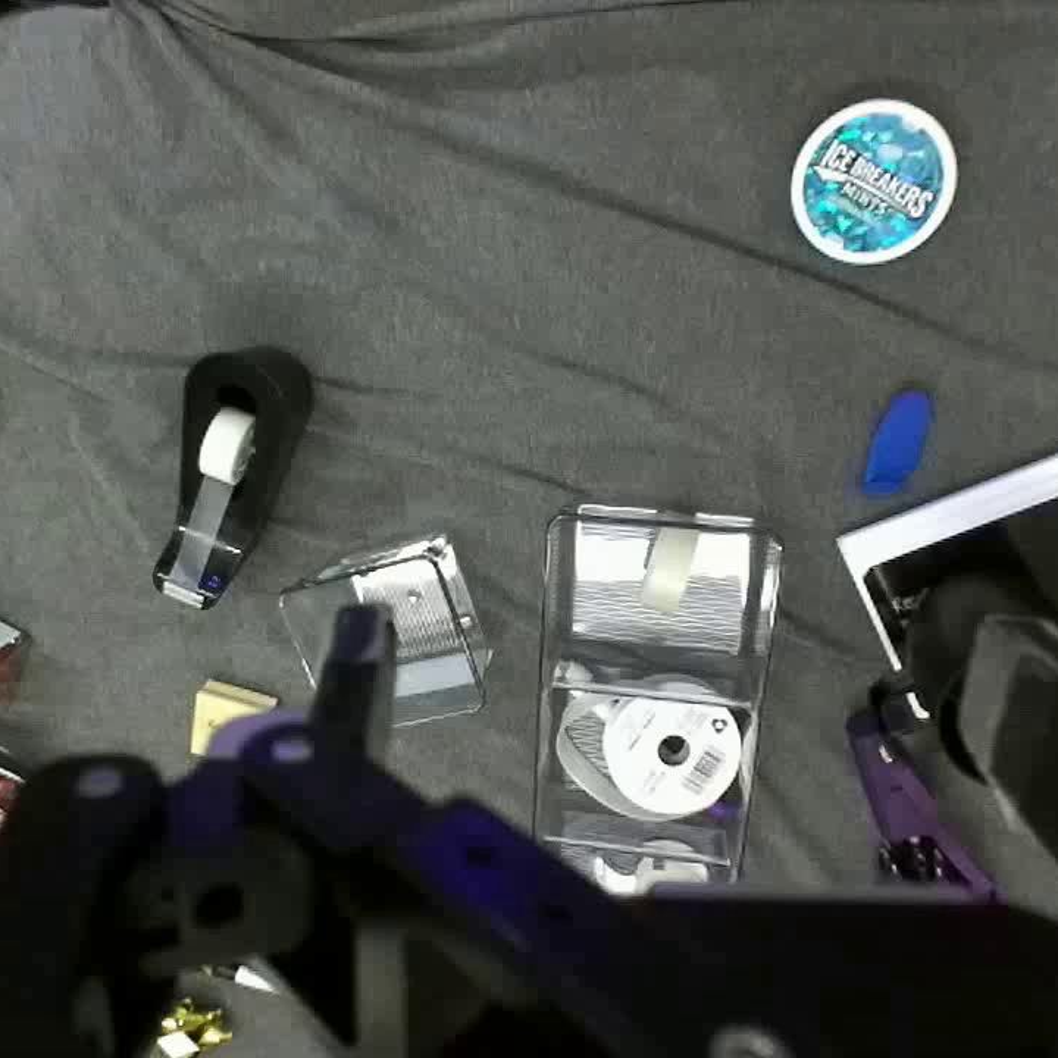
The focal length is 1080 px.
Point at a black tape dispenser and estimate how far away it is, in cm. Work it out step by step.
Position in the image: (246, 387)
Edge pixels: (181, 469), (281, 485)
Span in the image = √((281 − 181)² + (485 − 469)²) = 101 px
True span ≈ 6.0 cm
Depth = focal length × true span ÷ span in the image = 1080 × 6.0 ÷ 101 = 64.2 cm
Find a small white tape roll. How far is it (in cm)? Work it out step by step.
Position in the image: (227, 450)
Edge pixels: (216, 480), (239, 410)
Span in the image = √((239 − 216)² + (480 − 410)²) = 74 px
True span ≈ 4.3 cm
Depth = focal length × true span ÷ span in the image = 1080 × 4.3 ÷ 74 = 62.8 cm
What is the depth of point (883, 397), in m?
0.597
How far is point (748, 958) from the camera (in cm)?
8.9
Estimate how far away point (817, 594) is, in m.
0.645
